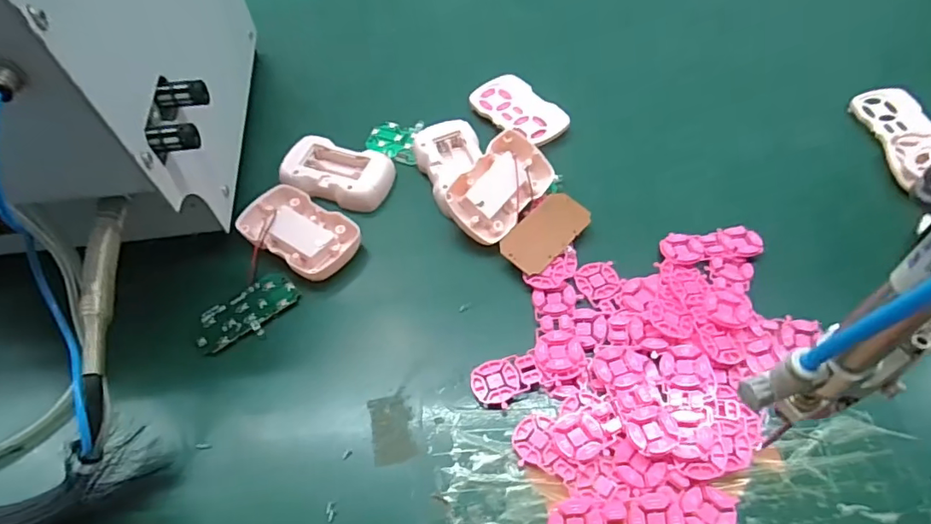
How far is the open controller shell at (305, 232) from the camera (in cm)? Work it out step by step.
Edge pixels: (253, 200), (348, 262)
True size ≈ 8.6 cm
Apparent size = √((348 − 253)² + (262 − 200)²) = 113 px
Focal length ≈ 520 px
Depth = focal length × true size ÷ apparent size = 520 × 8.6 ÷ 113 = 39.6 cm
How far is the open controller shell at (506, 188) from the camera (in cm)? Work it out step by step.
Edge pixels: (537, 147), (460, 229)
True size ≈ 8.6 cm
Apparent size = √((537 − 460)² + (229 − 147)²) = 112 px
Depth = focal length × true size ÷ apparent size = 520 × 8.6 ÷ 112 = 39.9 cm
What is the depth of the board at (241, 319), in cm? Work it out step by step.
Edge pixels: (196, 345), (295, 285)
True size ≈ 8.1 cm
Apparent size = √((295 − 196)² + (345 − 285)²) = 116 px
Depth = focal length × true size ÷ apparent size = 520 × 8.1 ÷ 116 = 36.3 cm
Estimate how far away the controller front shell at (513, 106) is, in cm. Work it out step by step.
Edge pixels: (481, 84), (560, 136)
True size ≈ 8.3 cm
Apparent size = √((560 − 481)² + (136 − 84)²) = 95 px
Depth = focal length × true size ÷ apparent size = 520 × 8.3 ÷ 95 = 45.4 cm
